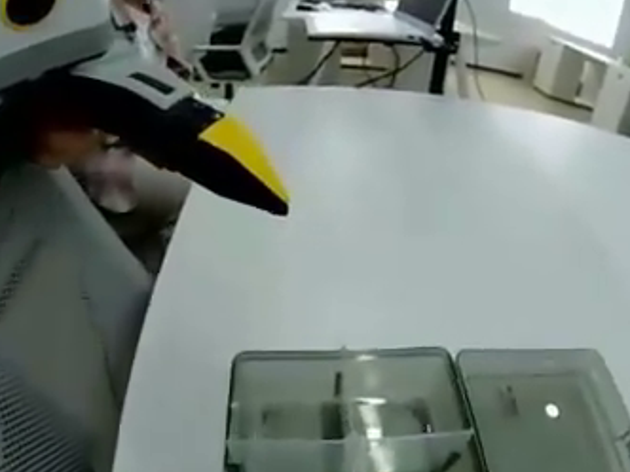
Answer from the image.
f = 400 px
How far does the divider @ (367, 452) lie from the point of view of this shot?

Roughly 6.3 in

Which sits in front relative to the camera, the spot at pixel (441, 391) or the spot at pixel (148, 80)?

The spot at pixel (148, 80)

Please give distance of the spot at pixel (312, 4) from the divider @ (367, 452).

Roughly 113.7 in

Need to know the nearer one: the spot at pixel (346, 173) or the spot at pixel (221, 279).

The spot at pixel (221, 279)

